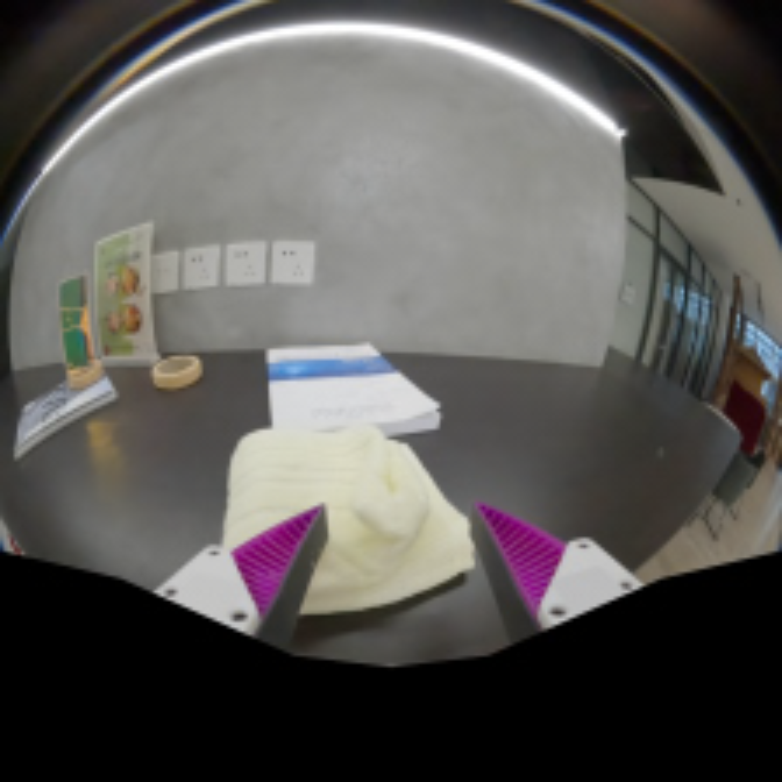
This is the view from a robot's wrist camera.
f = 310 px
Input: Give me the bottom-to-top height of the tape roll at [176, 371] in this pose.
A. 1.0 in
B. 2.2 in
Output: A
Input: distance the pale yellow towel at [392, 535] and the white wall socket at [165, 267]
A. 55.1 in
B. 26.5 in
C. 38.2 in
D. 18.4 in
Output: B
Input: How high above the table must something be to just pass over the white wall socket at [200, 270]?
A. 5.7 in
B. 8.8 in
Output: B
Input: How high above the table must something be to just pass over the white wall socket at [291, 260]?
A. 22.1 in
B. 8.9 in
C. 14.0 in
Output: B
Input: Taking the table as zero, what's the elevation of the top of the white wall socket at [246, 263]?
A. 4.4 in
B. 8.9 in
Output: B
